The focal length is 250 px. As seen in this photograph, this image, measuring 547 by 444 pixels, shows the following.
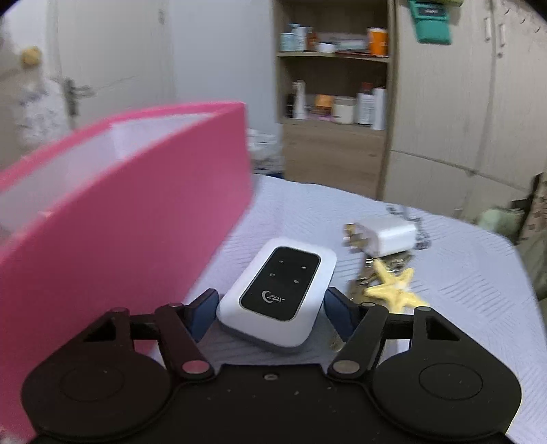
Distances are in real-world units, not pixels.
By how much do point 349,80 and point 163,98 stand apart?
1161 millimetres

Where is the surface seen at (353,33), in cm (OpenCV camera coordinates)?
(38.6, -95.5, 87.0)

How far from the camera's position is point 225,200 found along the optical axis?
21.6 centimetres

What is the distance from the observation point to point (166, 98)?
4.664 feet

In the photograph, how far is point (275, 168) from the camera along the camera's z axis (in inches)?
54.10

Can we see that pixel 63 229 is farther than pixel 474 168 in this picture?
No

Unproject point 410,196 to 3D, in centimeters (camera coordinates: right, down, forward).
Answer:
(60.0, -17.2, 97.5)

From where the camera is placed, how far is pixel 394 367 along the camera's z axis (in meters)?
0.053

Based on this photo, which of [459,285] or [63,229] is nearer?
[63,229]

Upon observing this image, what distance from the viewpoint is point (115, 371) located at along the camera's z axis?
0.049 metres

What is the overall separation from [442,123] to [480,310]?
892 mm

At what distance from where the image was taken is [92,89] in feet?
2.992

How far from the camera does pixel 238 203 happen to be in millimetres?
246

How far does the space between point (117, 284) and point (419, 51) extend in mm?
1046

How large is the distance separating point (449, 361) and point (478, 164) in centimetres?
109.9

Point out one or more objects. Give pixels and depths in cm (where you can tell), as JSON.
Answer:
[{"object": "bed sheet", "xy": [462, 273], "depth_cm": 19.6}, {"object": "charger", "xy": [386, 237], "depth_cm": 19.5}, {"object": "wifi router", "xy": [279, 290]}, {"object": "starfish", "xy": [393, 289], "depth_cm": 15.1}, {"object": "box", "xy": [113, 219], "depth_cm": 10.2}]

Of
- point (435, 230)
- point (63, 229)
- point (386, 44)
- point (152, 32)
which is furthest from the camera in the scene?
point (152, 32)

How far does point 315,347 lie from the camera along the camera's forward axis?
0.152m
